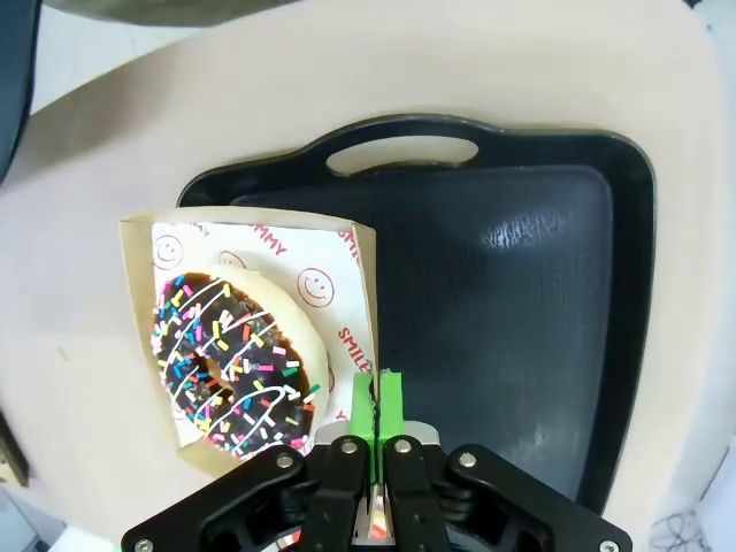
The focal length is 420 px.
- farther item, pixel <412, 185> vs pixel <262, 237>: pixel <412, 185>
- larger camera distance pixel <161, 22> or pixel <462, 493>: pixel <161, 22>
- viewer distance to the tray at <516, 311>: 249 mm
- range the tray at <516, 311> to pixel <15, 247>: 459 mm
- pixel <576, 298> depth (from camera): 241 mm
- depth of pixel <15, 247>: 310 mm
- distance between pixel <576, 298> and pixel <161, 22>: 336 mm
